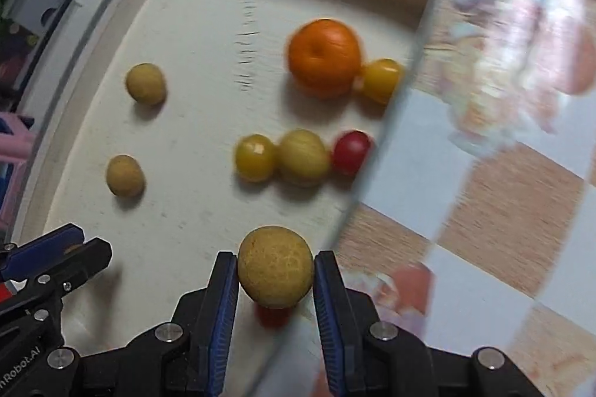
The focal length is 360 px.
Estimate how far from the lens the tan round fruit @ <274, 258> is. [centimeters] Just the number.
Answer: 11.1
4.8 centimeters of clearance, enough for the tan round fruit @ <274, 258>? Write 1 for yes and 0 for no.
Answer: 1
distance from camera to the yellow tomato @ <382, 74>, in centimeters? Just the number.
Answer: 16.2
Measure how far the tan round fruit @ <274, 258> and the red tomato @ <349, 152> are from each other. [centimeters] Just the number.
Answer: 7.3
